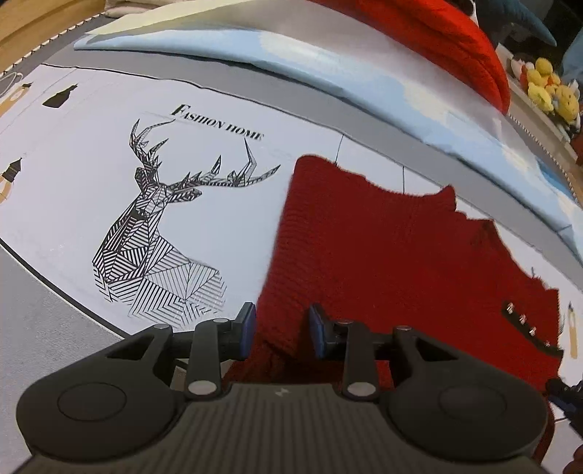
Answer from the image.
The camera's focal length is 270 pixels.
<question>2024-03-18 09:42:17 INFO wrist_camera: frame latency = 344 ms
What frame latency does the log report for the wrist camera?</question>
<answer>The reported frame latency is 344 ms.</answer>
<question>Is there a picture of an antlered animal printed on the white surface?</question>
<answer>Yes, there is.</answer>
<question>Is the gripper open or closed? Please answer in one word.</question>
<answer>Open</answer>
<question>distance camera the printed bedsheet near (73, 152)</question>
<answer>Roughly 240 mm.</answer>
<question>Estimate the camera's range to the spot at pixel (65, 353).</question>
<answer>About 153 mm.</answer>
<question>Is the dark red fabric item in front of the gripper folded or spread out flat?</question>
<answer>It is folded.</answer>
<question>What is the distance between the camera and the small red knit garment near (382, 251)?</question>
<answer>About 225 mm.</answer>
